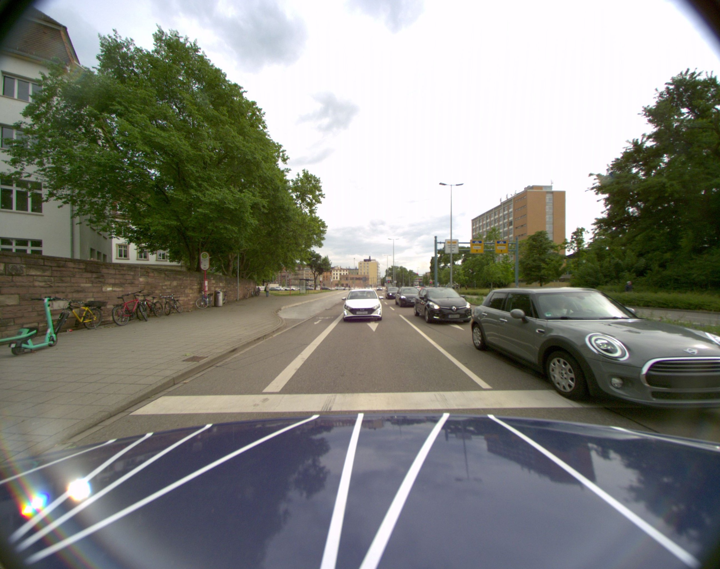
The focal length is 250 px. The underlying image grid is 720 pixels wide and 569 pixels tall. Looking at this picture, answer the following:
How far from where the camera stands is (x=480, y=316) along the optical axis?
5.55 m

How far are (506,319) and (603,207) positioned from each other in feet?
106

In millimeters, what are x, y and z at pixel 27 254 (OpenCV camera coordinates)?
(-19920, -1958, 15093)

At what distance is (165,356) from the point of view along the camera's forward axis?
18.9 feet

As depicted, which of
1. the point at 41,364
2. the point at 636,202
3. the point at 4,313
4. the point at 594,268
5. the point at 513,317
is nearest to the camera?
the point at 513,317

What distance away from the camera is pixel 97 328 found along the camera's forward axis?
825 cm

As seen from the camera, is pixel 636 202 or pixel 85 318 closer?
pixel 85 318

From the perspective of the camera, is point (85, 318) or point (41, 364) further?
point (85, 318)

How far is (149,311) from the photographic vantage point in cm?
1076

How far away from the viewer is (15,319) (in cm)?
643

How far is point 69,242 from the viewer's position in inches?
632

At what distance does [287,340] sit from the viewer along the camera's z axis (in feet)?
26.5

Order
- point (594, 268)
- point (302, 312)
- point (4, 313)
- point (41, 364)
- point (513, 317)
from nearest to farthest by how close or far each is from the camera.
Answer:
1. point (513, 317)
2. point (41, 364)
3. point (4, 313)
4. point (302, 312)
5. point (594, 268)

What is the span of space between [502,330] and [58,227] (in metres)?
24.6

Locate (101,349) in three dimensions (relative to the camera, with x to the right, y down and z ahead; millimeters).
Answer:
(-6438, 1535, 6269)

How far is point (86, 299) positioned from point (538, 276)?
2118 inches

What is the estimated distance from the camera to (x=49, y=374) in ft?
15.0

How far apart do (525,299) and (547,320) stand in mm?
928

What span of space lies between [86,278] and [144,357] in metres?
5.29

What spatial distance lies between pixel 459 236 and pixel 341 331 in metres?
27.6

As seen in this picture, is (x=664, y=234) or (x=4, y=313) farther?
(x=664, y=234)

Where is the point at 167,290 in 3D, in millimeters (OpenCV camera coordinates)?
(-9660, 156, 12599)

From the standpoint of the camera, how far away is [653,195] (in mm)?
19428
